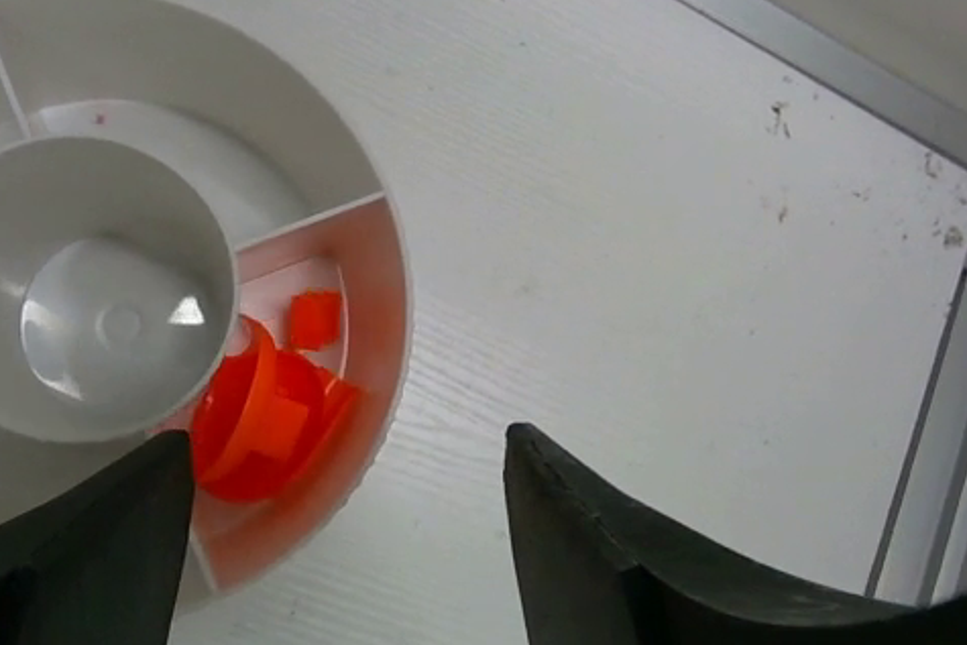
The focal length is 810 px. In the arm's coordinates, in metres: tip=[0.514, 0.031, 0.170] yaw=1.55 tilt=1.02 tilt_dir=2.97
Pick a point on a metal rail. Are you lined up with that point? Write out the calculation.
Metal rail: pixel (943, 438)
Where the gripper would land if it went straight down: (297, 445)
Gap right in the image ≈ 0.306 m
Gap up in the image ≈ -0.002 m
Image right, in the arm's axes = (cos(yaw), sin(yaw)) = (cos(1.55), sin(1.55)) = (0.021, 1.000)
Image up, in the arm's axes = (-sin(yaw), cos(yaw)) = (-1.000, 0.021)
Move = gap right × image right + gap up × image up = 0.306 × (0.021, 1.000) + (-0.002) × (-1.000, 0.021) = (0.008, 0.306) m
Goal = tip + move = (0.514, 0.031) + (0.008, 0.306) = (0.522, 0.337) m
Length of the move = √(0.008² + 0.306²) = 0.306 m
Lined up (within 0.02 m)? 0.306 ≥ 0.02, so no
